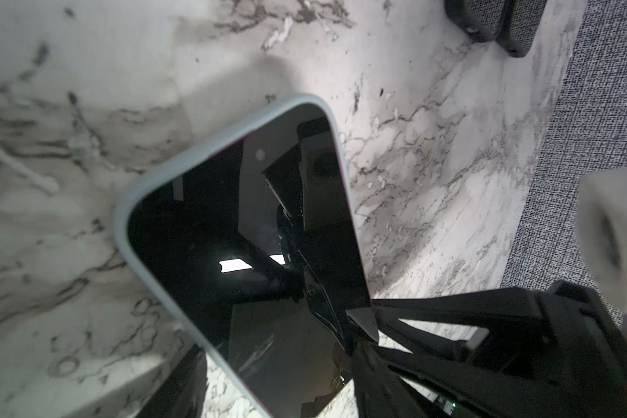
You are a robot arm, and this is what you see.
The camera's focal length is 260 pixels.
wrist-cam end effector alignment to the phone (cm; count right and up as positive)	(-2, 3)
